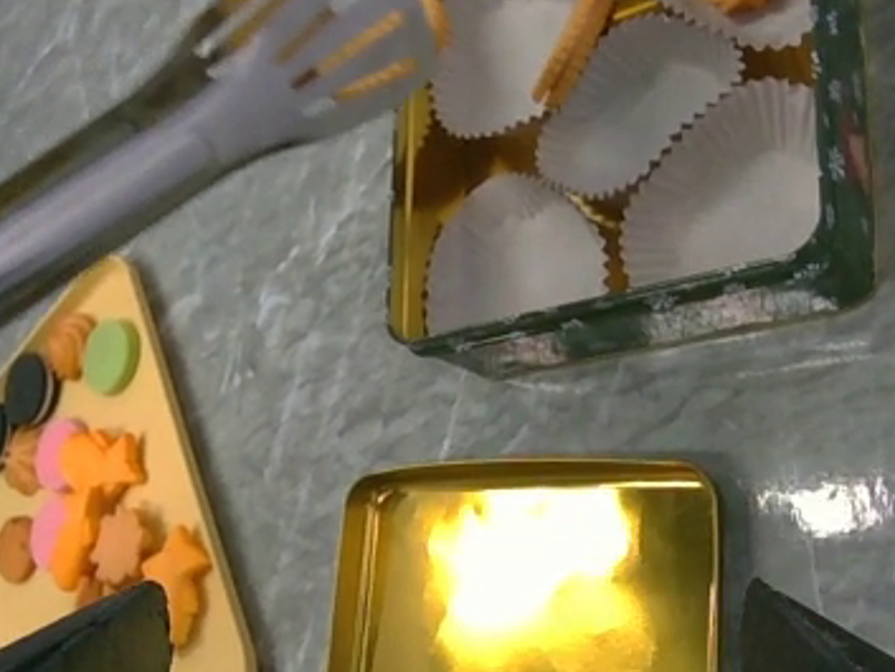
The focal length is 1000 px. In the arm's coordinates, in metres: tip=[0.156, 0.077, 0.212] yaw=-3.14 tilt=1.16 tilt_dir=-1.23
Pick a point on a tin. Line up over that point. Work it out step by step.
Tin: at (630, 330)
Where the gripper would land: (874, 639)
Gap right in the picture ≈ -0.069 m
Gap up in the picture ≈ 0.107 m
Picture right, in the arm's axes = (cos(yaw), sin(yaw)) = (cos(-3.14), sin(-3.14)) = (-1.000, -0.002)
Picture up, in the arm's axes = (-sin(yaw), cos(yaw)) = (0.002, -1.000)
Move = gap right × picture right + gap up × picture up = -0.069 × (-1.000, -0.002) + 0.107 × (0.002, -1.000) = (0.069, -0.107) m
New position = tip + move = (0.156, 0.077) + (0.069, -0.107) = (0.225, -0.030) m
Distance to move = √(0.069² + (-0.107)²) = 0.127 m
Lined up to begin with (within 0.02 m)? 0.127 ≥ 0.02, so no
